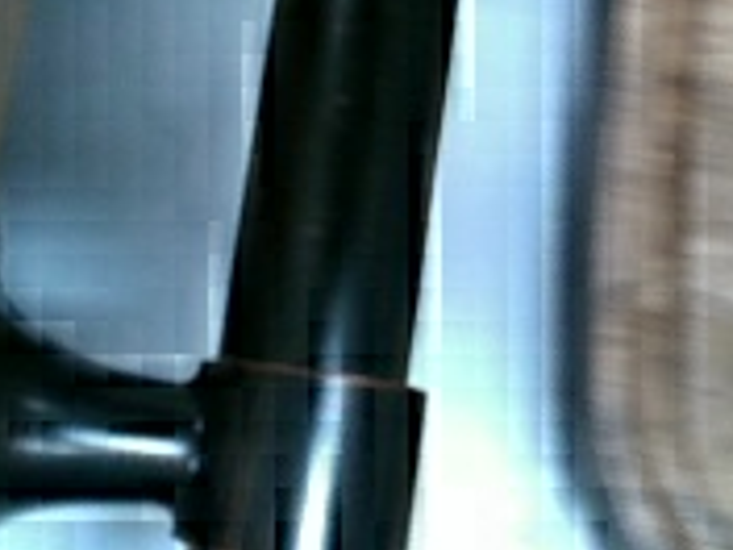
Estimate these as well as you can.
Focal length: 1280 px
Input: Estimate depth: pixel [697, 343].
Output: about 21.8 cm
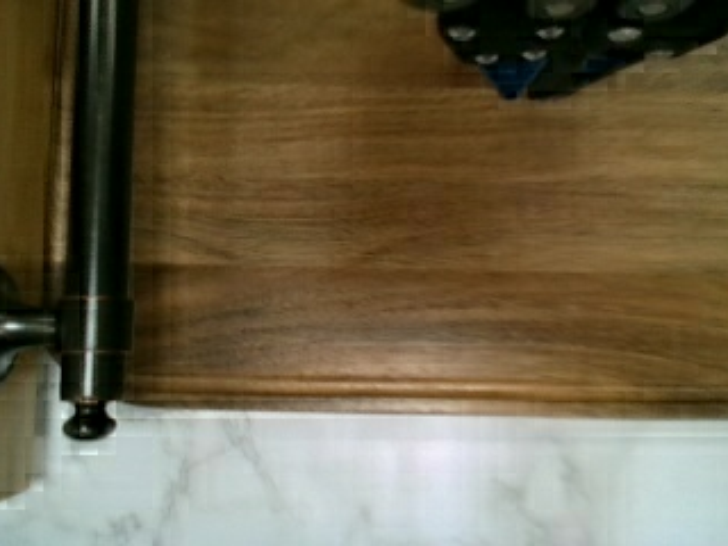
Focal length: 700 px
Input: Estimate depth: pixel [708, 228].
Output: about 31.5 cm
